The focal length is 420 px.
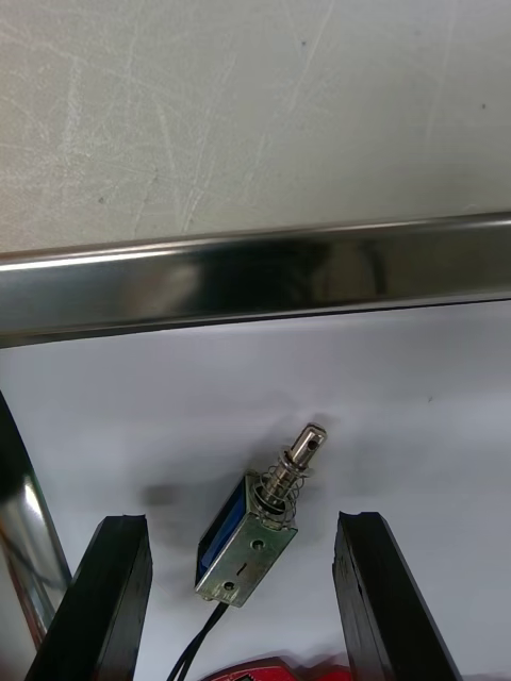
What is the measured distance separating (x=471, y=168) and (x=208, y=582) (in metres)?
0.111

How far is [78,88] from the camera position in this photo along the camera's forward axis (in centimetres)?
7.9

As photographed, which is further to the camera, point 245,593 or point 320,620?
point 320,620

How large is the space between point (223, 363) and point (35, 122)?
0.062 meters

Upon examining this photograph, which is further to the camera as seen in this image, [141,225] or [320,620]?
[320,620]

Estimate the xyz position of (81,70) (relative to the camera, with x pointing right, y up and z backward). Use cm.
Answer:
(-3.1, 4.9, -7.8)

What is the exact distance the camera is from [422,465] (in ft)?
0.360

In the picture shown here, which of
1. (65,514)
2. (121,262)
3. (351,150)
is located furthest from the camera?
(65,514)

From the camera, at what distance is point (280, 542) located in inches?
3.84

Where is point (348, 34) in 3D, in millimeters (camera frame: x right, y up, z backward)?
(19, 55, -77)

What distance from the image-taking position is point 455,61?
7.9 cm

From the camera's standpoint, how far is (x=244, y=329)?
0.309ft

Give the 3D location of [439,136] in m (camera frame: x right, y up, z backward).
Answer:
(0.039, 0.039, -0.084)

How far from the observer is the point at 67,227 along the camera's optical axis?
87 millimetres

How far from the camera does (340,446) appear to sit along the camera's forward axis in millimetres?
106

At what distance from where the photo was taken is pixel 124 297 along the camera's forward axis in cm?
6.3

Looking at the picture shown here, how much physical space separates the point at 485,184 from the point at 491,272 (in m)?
0.035

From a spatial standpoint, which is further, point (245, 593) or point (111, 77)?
point (245, 593)

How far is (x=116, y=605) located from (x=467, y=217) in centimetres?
8.9

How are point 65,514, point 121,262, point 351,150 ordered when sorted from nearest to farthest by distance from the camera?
point 121,262, point 351,150, point 65,514

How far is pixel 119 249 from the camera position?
61 millimetres

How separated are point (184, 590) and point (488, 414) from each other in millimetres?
99

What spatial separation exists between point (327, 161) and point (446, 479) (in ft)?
0.288
